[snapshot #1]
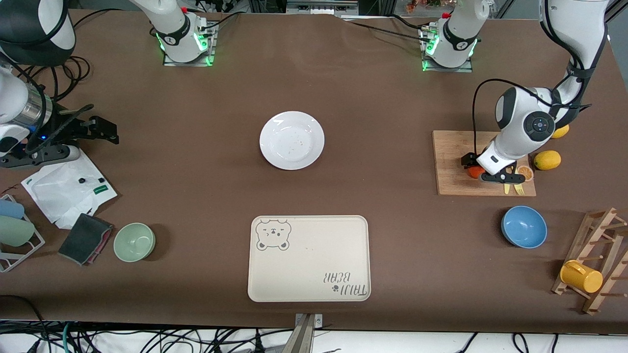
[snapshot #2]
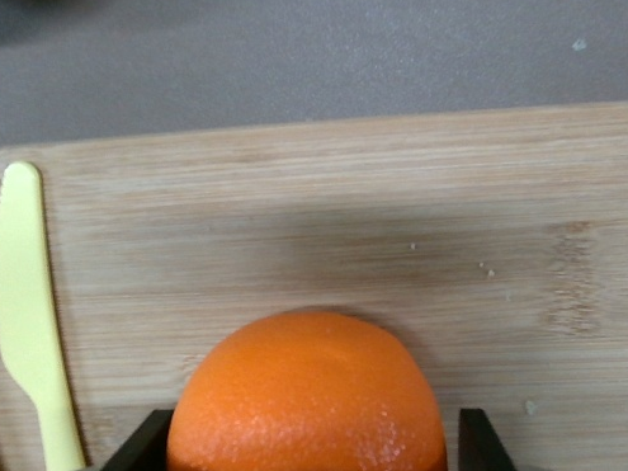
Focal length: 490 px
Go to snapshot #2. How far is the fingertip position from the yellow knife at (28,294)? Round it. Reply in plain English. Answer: 11 cm away.
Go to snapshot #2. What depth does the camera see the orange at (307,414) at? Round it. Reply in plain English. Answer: 11 cm.
